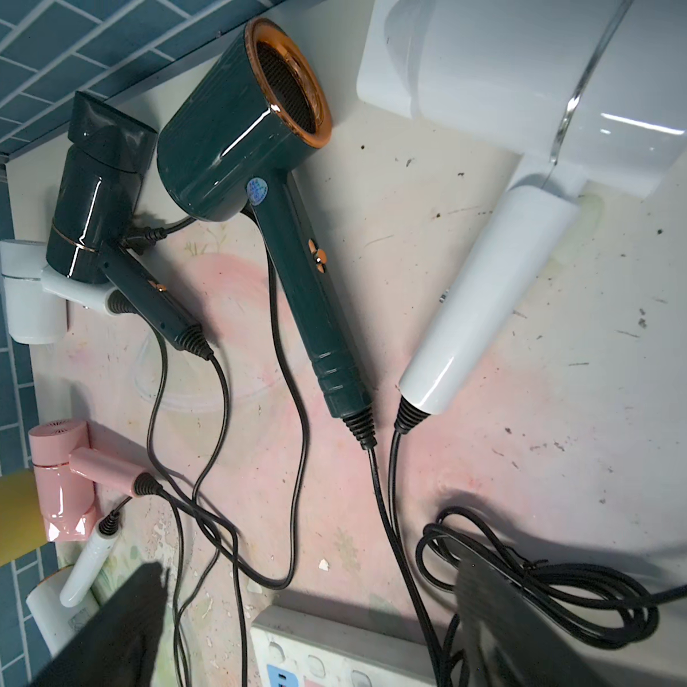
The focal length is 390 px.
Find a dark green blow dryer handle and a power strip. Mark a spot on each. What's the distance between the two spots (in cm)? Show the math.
Dark green blow dryer handle: at (281, 216), depth ≈ 25.8 cm
Power strip: at (312, 652), depth ≈ 30.6 cm
Difference in the image plane ≈ 30.7 cm
Depth difference = 30.6 - 25.8 = 4.8 cm
Distance = sqrt(difference in the image plane^2 + depth difference^2) = sqrt(30.7^2 + 4.8^2) = 31.1 cm
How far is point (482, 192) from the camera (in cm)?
22.5
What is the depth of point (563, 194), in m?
0.177
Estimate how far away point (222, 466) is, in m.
0.388
